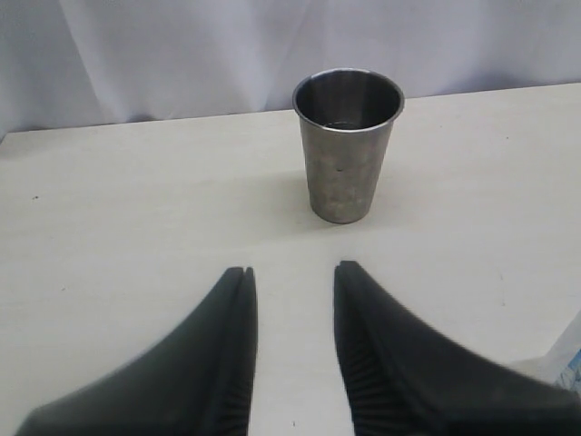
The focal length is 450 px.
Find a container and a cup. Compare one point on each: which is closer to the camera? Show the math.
Container: pixel (567, 360), depth: about 28.3 cm
Cup: pixel (348, 145), depth: about 34.4 cm
Compare the depths: 28.3 < 34.4
Closer to the camera: container
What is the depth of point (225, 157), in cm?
52.1
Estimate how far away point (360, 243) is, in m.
0.419
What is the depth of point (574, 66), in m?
0.589
